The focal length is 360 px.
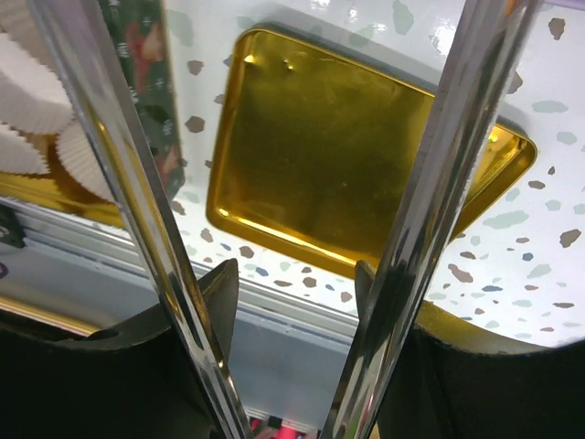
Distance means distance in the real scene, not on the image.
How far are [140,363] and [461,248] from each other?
27.1 cm

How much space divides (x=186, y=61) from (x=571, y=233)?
10.92 inches

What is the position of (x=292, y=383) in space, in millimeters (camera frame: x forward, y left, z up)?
(589, 11, -261)

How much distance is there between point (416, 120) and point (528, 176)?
0.268ft

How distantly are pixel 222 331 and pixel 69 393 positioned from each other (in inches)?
2.78

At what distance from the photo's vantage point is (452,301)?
0.336 metres

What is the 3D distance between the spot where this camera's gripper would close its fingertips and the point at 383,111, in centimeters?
11.4

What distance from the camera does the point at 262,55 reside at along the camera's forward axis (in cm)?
19.7

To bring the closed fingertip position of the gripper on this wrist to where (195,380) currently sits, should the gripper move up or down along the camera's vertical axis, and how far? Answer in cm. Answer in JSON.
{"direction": "down", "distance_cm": 1.9}

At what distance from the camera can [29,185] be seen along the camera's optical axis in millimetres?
276

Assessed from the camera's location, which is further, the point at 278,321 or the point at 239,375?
the point at 239,375

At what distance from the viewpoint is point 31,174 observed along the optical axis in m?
0.272

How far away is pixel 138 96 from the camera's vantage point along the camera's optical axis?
190mm

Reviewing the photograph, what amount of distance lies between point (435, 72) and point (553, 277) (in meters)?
0.203

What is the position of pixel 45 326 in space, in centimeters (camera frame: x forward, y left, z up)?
(57.3, 41.0, -16.3)

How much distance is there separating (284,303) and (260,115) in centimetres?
23.7

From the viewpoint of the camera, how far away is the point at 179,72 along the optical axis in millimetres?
218

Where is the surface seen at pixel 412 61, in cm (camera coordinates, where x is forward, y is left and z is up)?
(18.5, -5.8, 8.5)

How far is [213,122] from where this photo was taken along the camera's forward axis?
9.45 inches

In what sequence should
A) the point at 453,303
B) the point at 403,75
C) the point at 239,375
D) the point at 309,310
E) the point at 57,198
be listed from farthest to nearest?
the point at 239,375 → the point at 309,310 → the point at 453,303 → the point at 57,198 → the point at 403,75

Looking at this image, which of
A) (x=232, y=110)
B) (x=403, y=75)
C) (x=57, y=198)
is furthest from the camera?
(x=57, y=198)

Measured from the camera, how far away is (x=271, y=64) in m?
0.200

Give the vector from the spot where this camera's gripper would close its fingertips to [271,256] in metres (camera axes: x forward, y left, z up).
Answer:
(0.194, 0.026, -0.012)

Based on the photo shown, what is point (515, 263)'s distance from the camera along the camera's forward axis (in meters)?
0.281

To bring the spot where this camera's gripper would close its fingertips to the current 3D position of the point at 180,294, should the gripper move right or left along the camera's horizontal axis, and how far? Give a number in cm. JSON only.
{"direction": "left", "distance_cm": 2.4}

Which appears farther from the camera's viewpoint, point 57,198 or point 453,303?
point 453,303

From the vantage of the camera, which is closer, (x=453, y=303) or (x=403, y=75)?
(x=403, y=75)
